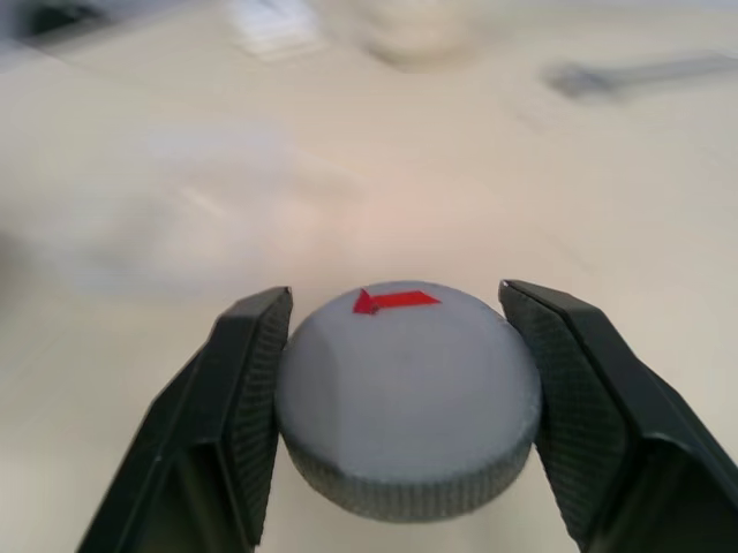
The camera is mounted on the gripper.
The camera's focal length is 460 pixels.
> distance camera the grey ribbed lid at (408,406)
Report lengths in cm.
7.3
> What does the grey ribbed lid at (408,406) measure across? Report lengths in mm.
44
